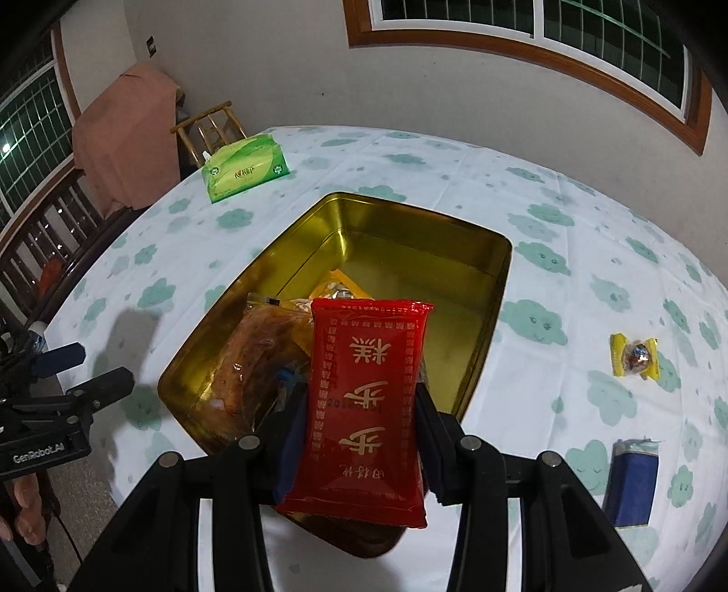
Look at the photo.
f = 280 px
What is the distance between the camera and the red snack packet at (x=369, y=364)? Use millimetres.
around 113 millimetres

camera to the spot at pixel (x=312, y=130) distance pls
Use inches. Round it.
around 21 inches

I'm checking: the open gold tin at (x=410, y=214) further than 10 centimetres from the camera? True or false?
true

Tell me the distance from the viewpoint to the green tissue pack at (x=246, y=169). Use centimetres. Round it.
around 36 centimetres

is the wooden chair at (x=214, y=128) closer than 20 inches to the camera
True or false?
false

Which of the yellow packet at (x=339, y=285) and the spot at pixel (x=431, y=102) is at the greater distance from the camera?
the spot at pixel (x=431, y=102)

